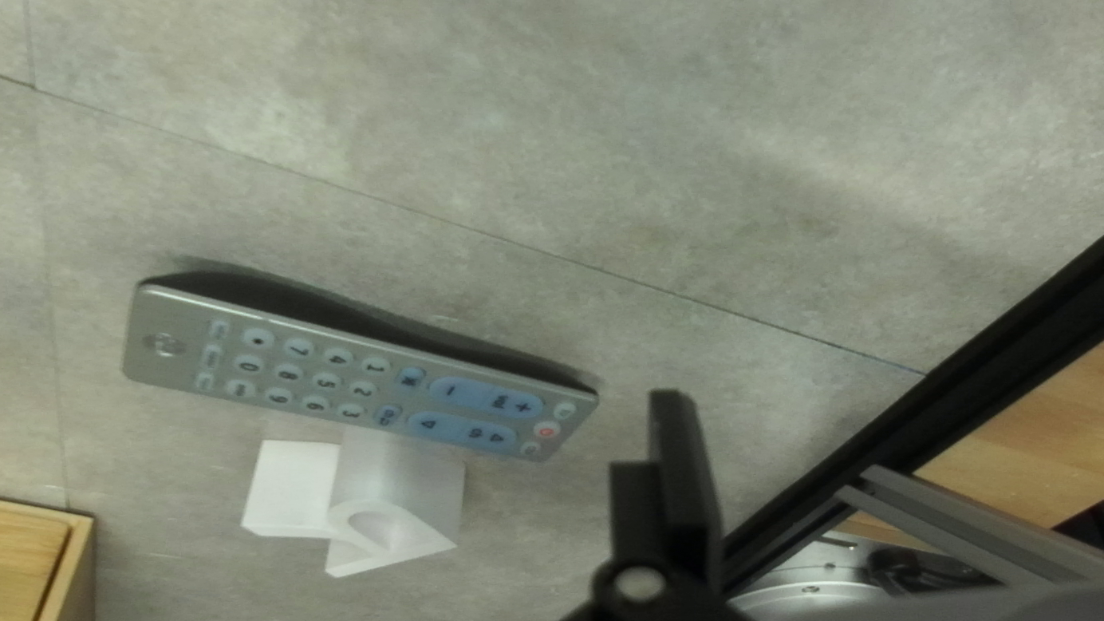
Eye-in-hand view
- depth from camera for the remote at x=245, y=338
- roughly 26.5 cm
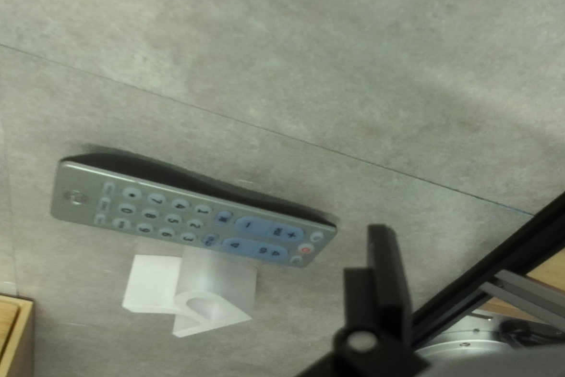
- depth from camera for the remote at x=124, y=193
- roughly 26.5 cm
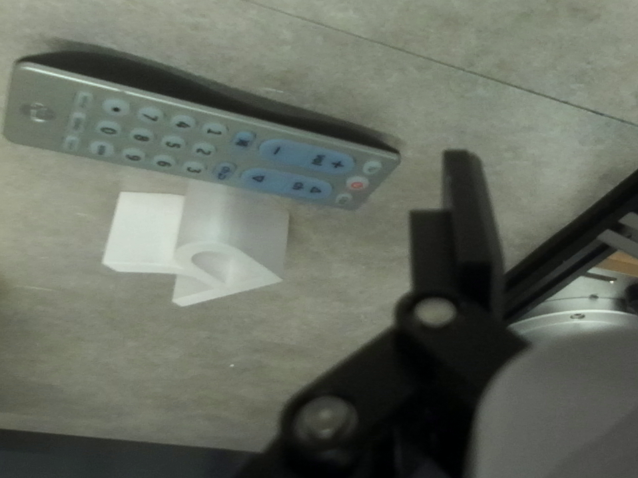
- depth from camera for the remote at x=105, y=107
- roughly 26.5 cm
